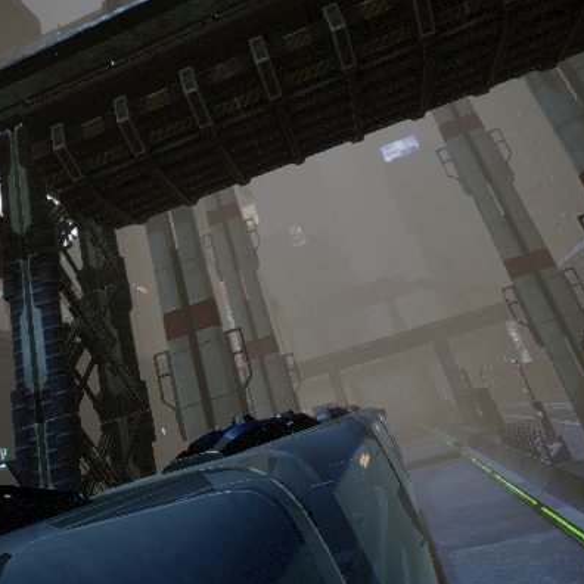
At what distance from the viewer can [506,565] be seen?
17.5m

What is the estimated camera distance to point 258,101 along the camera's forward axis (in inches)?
325

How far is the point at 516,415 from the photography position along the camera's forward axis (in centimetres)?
5548

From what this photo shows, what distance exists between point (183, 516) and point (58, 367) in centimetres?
591

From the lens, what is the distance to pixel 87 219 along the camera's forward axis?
971cm

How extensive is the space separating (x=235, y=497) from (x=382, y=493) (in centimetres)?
655

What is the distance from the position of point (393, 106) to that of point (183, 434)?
1336 centimetres

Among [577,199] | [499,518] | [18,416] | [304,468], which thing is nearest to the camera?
[18,416]

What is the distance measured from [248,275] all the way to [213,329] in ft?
38.5

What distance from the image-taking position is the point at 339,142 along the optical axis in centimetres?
996

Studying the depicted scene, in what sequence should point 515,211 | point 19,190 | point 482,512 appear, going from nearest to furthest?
point 19,190, point 482,512, point 515,211

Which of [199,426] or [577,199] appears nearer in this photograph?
[199,426]

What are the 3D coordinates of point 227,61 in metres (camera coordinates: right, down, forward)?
(-1.15, -4.08, 7.97)

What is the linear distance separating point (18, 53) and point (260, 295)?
32727 mm

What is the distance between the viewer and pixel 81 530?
2.98 metres

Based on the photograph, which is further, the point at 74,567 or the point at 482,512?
the point at 482,512

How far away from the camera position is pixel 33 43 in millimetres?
38658

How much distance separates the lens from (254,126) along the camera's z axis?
849cm

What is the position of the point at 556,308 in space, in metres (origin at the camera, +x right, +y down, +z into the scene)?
(13.23, 0.75, 25.51)

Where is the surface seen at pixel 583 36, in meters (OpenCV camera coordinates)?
(5.31, -4.74, 8.94)

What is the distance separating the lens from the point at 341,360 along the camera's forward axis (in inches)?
2408

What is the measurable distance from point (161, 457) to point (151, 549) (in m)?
37.7

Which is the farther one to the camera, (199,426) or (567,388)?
(567,388)
